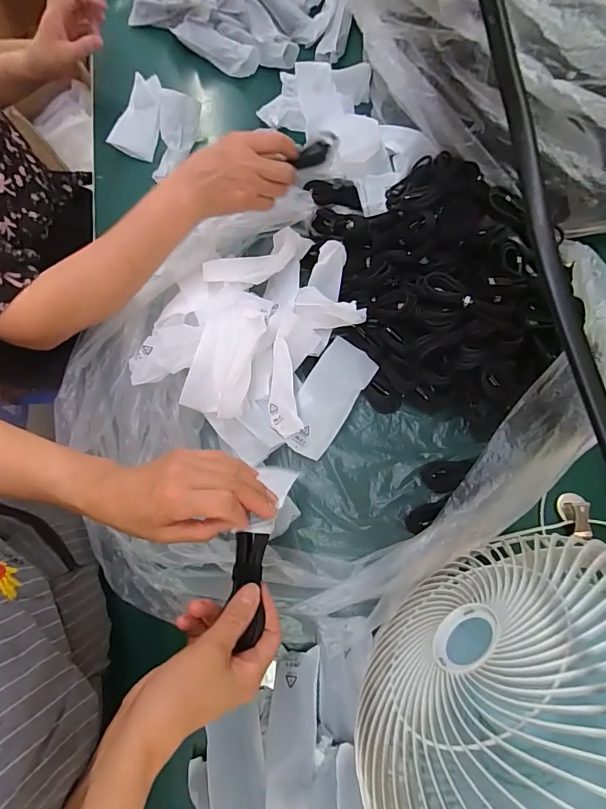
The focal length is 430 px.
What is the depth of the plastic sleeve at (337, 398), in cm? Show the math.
Opposite edges: (358, 349), (293, 451)
Real size ≈ 14.6 cm
Apparent size = √((358 − 293)² + (451 − 349)²) = 121 px
Depth = focal length × real size / apparent size = 430 × 14.6 / 121 = 51.9 cm
